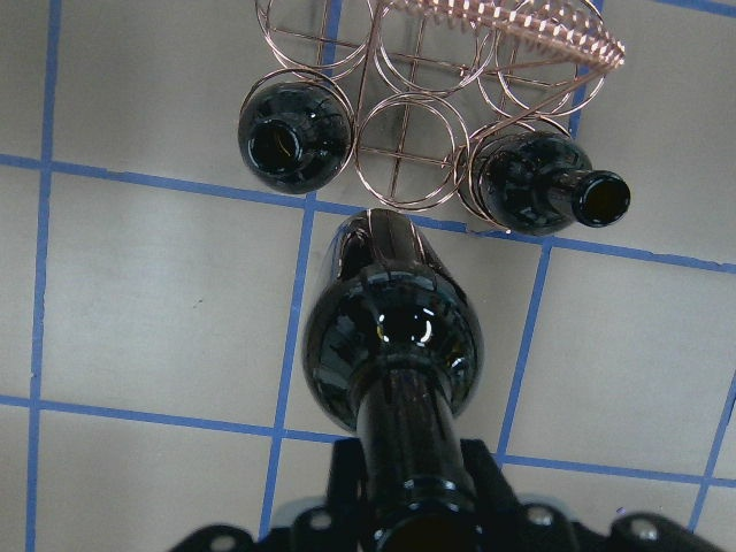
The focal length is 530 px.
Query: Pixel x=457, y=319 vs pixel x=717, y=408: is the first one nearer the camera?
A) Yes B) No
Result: A)
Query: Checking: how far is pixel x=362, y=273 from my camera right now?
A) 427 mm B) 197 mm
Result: B)
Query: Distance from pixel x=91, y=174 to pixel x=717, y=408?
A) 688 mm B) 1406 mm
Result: A)
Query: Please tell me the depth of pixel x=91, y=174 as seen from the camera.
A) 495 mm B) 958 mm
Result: A)
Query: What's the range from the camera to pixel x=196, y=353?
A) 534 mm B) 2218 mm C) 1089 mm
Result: A)
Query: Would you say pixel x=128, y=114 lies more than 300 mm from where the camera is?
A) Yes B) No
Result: A)
